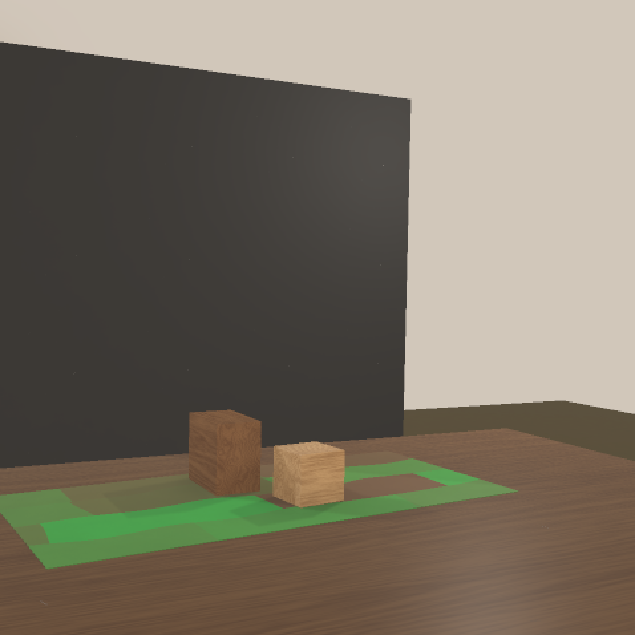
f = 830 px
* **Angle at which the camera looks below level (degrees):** 2
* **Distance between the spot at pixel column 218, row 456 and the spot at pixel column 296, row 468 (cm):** 7.8
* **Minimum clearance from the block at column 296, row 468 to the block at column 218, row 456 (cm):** 2.3
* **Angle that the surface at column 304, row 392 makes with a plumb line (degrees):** 0
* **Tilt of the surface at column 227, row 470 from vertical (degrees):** 0
